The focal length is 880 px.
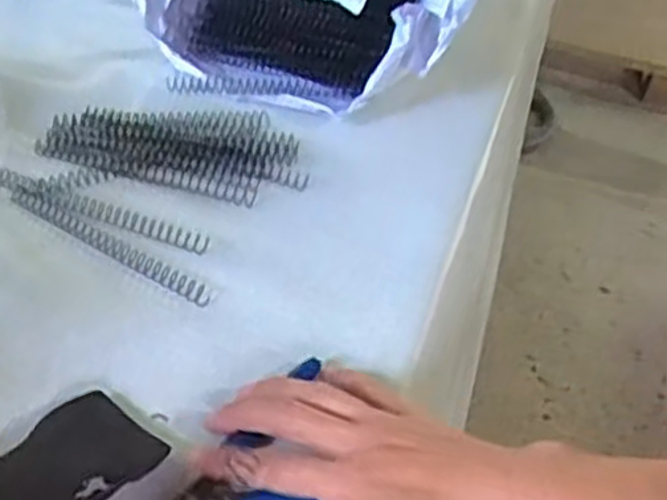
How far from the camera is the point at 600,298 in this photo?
1.729 m

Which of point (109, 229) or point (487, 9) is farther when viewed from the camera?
point (487, 9)

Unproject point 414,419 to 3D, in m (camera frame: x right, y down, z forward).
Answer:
(0.038, 0.082, 0.432)

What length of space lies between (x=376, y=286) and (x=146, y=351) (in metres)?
0.150

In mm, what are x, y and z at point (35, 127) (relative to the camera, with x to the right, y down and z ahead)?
(-213, -88, 605)

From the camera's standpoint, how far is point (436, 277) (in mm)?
559

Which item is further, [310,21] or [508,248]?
[508,248]

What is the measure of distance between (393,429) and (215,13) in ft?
1.352

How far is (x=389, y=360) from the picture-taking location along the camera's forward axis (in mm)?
506

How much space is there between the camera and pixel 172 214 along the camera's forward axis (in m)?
0.554

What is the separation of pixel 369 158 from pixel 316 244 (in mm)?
105

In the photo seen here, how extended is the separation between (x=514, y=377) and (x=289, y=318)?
1.080 metres

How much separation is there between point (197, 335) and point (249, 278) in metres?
0.054

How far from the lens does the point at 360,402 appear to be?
436 millimetres

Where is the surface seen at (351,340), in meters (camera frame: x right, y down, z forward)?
(0.009, 0.052, 0.507)

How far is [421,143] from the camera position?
67.8cm

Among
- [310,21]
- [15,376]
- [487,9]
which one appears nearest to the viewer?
[15,376]

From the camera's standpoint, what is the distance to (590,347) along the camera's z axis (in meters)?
1.632

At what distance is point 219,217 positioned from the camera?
0.562 m

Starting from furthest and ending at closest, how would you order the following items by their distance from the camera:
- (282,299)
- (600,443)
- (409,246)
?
(600,443), (409,246), (282,299)

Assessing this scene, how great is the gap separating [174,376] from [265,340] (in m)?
0.057

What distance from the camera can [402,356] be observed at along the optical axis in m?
0.513

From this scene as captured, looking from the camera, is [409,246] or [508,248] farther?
[508,248]
